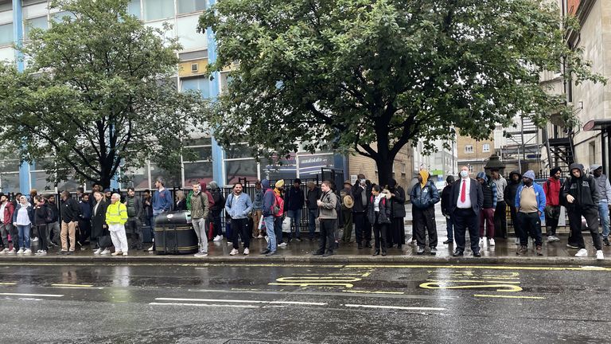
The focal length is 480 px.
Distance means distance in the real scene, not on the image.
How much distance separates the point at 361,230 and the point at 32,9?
21.0 meters

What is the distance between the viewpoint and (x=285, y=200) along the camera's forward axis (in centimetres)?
1389

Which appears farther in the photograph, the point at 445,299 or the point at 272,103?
the point at 272,103

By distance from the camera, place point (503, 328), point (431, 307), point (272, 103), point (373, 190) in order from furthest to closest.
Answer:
1. point (272, 103)
2. point (373, 190)
3. point (431, 307)
4. point (503, 328)

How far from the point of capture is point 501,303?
6332mm

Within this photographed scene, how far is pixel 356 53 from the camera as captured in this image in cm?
1006

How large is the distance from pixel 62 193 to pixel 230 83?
232 inches

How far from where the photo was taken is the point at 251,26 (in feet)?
36.9

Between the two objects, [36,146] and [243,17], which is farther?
[36,146]

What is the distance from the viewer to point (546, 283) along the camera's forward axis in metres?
7.53

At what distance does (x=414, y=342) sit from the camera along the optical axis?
16.2 ft

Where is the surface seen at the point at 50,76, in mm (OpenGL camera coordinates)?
(-8138, 3034, -15445)

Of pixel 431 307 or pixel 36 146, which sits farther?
pixel 36 146

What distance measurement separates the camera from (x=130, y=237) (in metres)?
15.0

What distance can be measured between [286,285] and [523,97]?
23.0ft

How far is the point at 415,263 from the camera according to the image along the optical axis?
988 cm

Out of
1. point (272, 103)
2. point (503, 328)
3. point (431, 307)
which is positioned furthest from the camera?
point (272, 103)

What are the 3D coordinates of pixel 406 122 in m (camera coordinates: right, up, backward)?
(2.70, 1.32, -12.88)

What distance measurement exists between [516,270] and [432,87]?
448 cm

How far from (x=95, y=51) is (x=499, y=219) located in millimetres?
12502

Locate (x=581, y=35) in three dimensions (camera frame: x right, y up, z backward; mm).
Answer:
(10845, 5353, -18984)

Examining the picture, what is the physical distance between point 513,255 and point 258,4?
8129 mm

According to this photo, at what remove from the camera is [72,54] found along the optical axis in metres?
14.5
